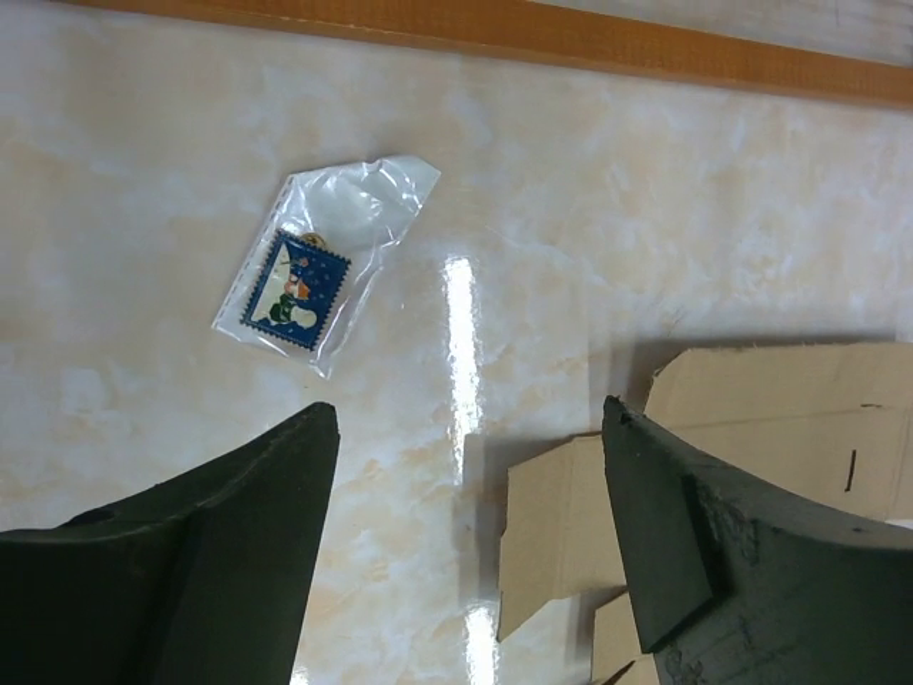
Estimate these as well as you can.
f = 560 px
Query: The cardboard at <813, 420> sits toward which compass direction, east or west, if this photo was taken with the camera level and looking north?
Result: east
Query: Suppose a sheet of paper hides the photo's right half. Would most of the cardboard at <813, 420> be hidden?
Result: yes
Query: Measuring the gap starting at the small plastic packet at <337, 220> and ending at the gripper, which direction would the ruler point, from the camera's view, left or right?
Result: right
